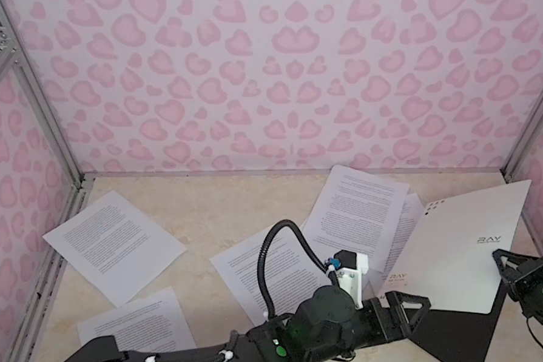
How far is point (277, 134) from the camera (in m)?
1.174
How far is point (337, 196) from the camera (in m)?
1.179
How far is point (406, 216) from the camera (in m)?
1.144
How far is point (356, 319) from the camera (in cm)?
65.1
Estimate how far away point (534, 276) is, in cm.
67.0
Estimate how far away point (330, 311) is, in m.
0.567
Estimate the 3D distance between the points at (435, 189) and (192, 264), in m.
0.667
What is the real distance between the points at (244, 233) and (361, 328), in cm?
51.5
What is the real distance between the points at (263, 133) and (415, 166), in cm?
44.0
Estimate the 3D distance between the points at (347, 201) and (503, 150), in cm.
45.2
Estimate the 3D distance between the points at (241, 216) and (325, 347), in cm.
57.9
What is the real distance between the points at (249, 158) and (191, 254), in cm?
32.2
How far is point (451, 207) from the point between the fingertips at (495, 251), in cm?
24.3
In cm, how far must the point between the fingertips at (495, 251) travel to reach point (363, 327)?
29.7
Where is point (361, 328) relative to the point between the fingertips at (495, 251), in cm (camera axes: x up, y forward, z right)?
-9.9, -12.5, -25.3
